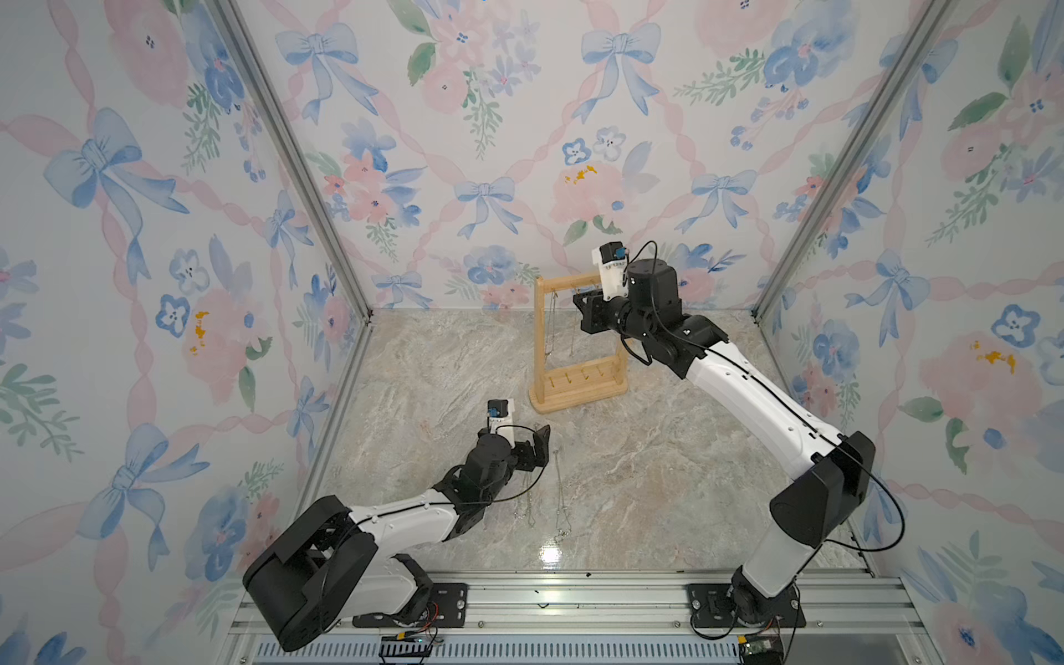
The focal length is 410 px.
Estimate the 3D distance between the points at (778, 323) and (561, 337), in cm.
62.9
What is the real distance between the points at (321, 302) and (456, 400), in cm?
42.5
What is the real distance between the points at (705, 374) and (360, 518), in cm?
45.9
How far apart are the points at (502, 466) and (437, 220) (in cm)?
66.6
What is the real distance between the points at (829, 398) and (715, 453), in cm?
31.4
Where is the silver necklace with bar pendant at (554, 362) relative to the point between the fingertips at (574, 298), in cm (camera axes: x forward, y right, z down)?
33.2, -2.6, 12.7
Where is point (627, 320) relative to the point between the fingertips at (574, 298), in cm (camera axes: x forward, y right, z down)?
-13.4, 7.1, 5.2
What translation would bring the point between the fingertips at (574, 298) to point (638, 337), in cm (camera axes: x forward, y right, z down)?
-14.0, 8.6, 7.9
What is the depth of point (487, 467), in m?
0.648
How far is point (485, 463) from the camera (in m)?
0.640
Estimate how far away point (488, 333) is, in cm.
118.3
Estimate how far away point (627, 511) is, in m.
0.872
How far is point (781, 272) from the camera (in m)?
1.131
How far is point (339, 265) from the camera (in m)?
1.099
